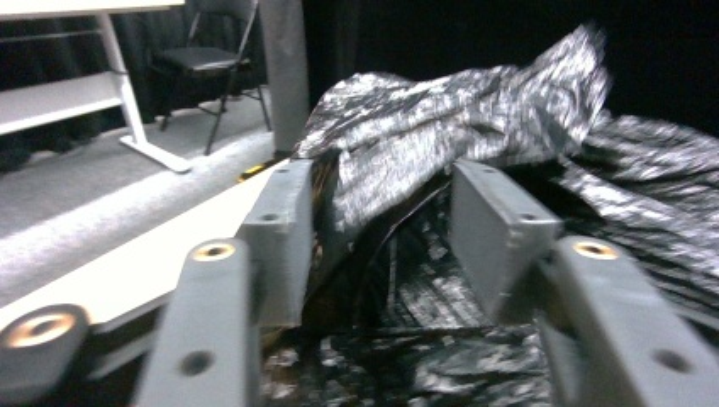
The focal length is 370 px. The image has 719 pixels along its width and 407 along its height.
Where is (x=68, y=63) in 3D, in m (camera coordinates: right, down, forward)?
(-1.317, -0.635, 1.651)

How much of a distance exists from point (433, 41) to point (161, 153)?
1387 mm

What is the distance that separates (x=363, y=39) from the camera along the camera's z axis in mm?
1268

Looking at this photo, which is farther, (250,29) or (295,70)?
(250,29)

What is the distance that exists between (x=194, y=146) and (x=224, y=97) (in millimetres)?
307

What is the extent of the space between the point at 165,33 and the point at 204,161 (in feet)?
2.44

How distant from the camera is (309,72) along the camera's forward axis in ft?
4.94

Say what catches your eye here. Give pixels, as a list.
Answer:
- bag (441, 128)

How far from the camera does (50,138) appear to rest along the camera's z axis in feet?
5.56

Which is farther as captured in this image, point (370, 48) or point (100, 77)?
point (100, 77)

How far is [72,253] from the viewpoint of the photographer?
1.25 meters

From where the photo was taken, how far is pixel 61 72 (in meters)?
1.64

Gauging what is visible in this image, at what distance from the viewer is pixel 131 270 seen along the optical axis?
0.38 m

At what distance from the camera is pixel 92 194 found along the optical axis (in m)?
1.53

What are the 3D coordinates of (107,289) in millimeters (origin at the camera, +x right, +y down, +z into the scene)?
(-244, 83, 353)

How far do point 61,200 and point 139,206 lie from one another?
0.31 meters

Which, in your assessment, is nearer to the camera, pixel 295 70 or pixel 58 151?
pixel 295 70

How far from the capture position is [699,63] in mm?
626
